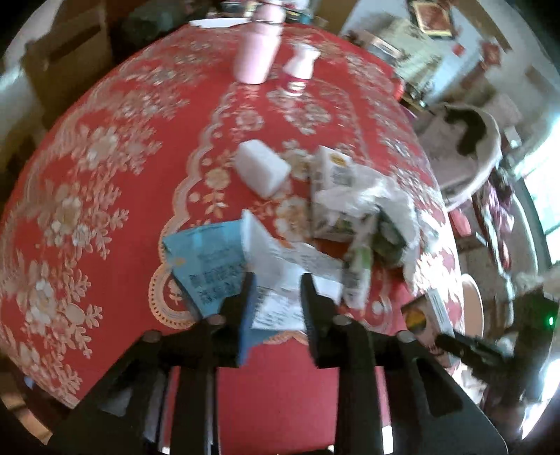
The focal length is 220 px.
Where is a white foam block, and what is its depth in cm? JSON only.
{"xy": [260, 168], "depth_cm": 21.2}
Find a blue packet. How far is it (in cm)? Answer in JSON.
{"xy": [207, 265], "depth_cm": 17.1}
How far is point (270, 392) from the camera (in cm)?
16.0
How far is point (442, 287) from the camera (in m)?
0.290
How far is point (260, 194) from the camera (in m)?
0.236
